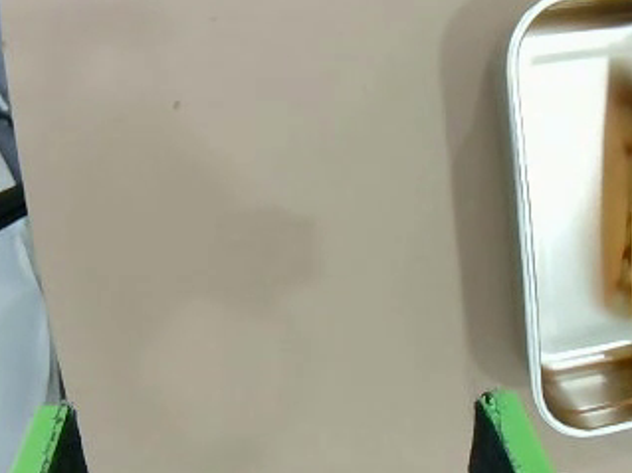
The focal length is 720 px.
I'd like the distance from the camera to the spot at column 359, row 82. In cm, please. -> 30.5 centimetres.
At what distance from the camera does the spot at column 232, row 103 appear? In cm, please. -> 30.6 centimetres.
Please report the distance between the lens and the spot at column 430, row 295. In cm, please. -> 32.9 centimetres.
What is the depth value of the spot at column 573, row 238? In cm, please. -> 32.2 centimetres.
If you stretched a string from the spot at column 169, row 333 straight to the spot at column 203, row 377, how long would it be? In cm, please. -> 2.7 centimetres.
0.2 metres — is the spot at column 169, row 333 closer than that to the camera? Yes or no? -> No.
